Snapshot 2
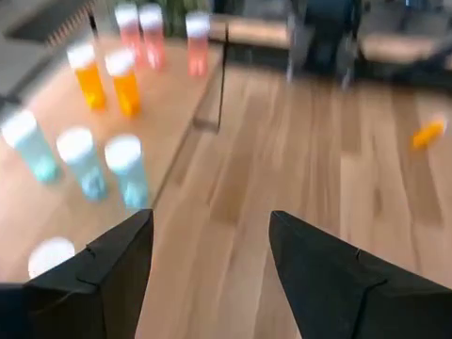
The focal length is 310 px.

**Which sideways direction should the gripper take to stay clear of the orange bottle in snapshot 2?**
Right.

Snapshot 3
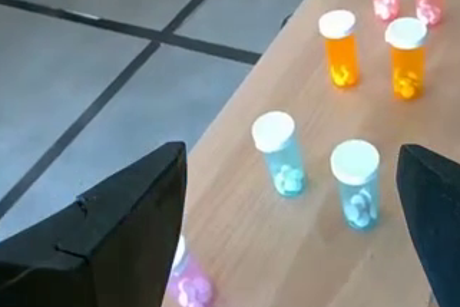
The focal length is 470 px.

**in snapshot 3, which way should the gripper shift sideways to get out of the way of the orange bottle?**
Left.

